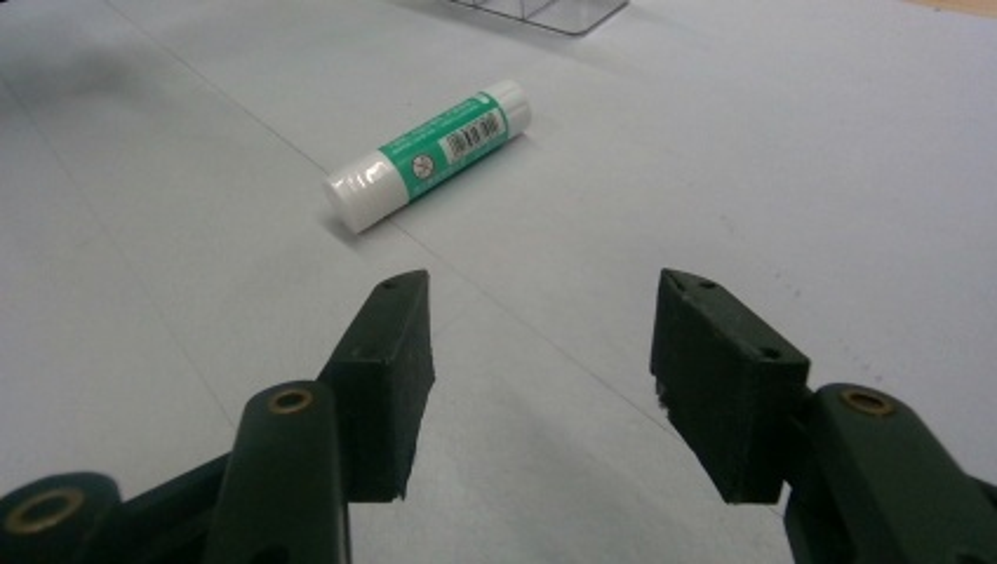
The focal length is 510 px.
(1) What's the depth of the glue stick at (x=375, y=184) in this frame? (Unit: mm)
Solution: 202 mm
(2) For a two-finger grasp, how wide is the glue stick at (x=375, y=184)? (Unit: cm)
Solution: 2.4 cm
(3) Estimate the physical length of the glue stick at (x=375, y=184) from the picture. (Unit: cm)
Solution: 9.6 cm
